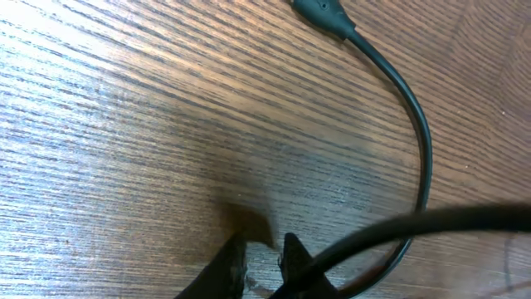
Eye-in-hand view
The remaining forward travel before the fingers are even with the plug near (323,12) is 1.1in.
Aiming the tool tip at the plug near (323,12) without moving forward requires 0.8in to the right and 2.9in up.
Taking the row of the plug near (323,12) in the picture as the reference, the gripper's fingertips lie below it.
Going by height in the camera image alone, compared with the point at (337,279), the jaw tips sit higher.
